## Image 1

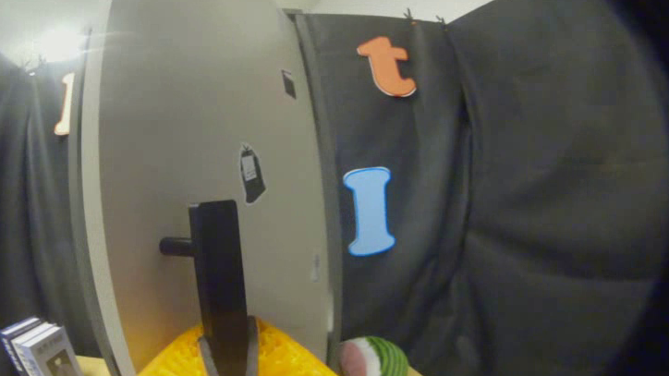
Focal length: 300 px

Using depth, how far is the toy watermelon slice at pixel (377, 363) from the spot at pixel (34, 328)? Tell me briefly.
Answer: Close to 76.4 centimetres.
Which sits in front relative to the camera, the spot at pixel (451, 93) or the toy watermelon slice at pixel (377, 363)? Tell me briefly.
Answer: the toy watermelon slice at pixel (377, 363)
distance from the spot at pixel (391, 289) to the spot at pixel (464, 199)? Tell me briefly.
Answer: roughly 39.6 centimetres
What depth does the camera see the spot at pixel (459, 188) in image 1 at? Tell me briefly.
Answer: Somewhere near 93.5 centimetres.
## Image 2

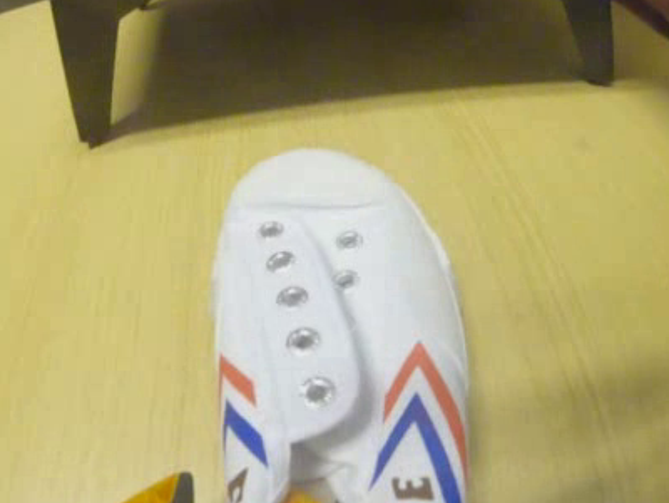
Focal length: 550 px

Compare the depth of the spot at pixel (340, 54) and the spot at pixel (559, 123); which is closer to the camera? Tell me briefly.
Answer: That would be the spot at pixel (559, 123).
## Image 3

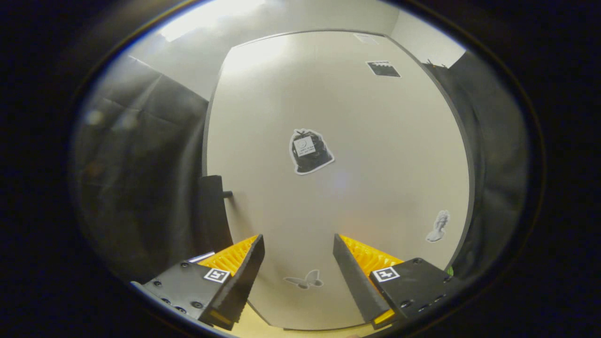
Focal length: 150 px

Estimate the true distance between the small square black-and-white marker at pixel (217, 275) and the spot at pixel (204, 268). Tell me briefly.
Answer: Just about 1.2 centimetres.
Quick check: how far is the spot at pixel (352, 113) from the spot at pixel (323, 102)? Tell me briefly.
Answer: Best guess: 3.9 centimetres.
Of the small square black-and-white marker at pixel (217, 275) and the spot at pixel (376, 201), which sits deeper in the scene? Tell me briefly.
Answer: The spot at pixel (376, 201) is farther.
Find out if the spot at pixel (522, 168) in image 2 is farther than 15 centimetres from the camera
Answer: yes
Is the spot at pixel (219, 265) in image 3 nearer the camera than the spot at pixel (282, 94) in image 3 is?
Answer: yes
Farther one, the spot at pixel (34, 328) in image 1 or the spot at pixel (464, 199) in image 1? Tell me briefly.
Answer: The spot at pixel (464, 199) in image 1 is more distant.
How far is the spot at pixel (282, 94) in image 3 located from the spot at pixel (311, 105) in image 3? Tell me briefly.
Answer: 5.0 centimetres or so.
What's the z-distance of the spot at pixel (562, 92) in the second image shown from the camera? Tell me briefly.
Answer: Maybe 31.7 centimetres.
